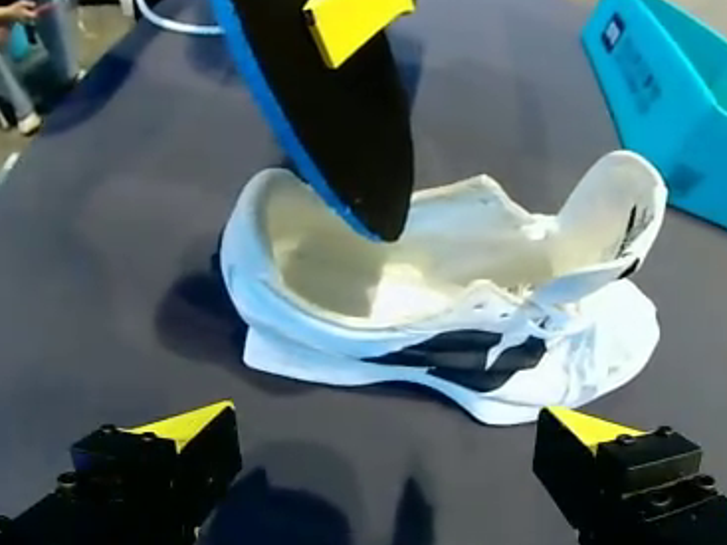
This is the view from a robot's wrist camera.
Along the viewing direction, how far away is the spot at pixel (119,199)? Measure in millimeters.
About 295 mm from the camera.
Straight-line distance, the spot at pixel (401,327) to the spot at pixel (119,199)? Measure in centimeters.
25.8 cm or so.
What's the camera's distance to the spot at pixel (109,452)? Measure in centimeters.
It's 6.8 cm away.
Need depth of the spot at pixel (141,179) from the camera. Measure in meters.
Maybe 0.307 m.
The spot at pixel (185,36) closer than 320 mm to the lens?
No
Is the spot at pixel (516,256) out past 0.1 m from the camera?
Yes
